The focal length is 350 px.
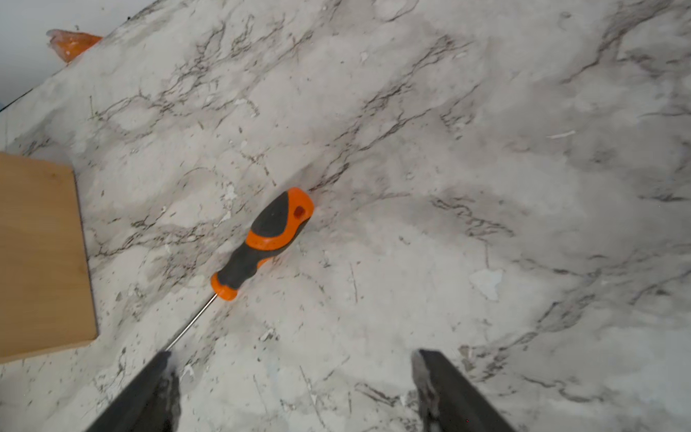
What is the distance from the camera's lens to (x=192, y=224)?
0.773 feet

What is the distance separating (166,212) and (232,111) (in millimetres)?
87

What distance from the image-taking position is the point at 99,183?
0.861 ft

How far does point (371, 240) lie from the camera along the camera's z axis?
20.7cm

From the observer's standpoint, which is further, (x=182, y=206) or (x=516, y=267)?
(x=182, y=206)

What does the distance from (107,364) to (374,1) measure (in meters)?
0.303

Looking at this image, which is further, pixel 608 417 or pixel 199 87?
pixel 199 87

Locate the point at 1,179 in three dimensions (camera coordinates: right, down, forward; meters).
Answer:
(-0.247, -0.023, 0.209)

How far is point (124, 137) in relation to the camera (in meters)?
0.265

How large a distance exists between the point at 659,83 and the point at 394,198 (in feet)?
0.442

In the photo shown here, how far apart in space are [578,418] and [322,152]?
17.1cm

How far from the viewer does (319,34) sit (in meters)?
0.238

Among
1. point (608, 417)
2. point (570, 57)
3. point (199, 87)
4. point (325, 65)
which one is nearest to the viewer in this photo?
point (608, 417)

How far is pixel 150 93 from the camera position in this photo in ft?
0.879

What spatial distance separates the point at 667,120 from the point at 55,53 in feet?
1.573

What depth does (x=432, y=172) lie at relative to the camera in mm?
206

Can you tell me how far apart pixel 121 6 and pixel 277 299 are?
12.03 inches

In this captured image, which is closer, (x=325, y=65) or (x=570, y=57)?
(x=570, y=57)

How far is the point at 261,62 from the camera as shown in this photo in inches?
9.69

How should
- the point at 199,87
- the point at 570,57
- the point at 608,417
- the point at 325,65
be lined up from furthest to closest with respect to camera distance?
the point at 199,87
the point at 325,65
the point at 570,57
the point at 608,417

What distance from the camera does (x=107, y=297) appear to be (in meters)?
0.242

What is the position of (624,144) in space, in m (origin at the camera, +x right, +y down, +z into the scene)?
(0.132, -0.034, 0.190)

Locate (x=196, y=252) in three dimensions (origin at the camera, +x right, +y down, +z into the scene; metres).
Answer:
(-0.105, 0.024, 0.232)
